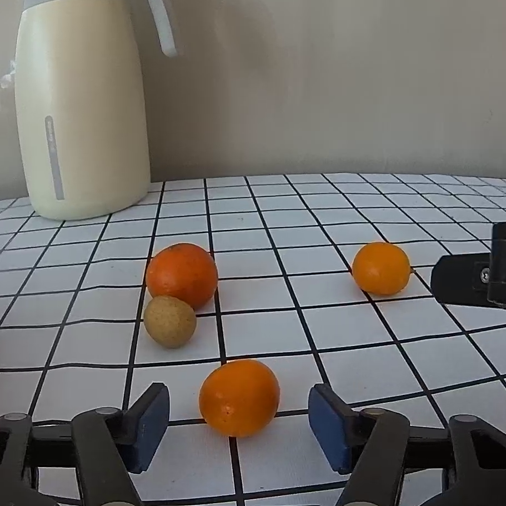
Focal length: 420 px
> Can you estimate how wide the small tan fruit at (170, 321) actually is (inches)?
1.1
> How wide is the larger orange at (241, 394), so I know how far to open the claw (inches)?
1.2
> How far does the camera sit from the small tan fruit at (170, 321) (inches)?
8.0
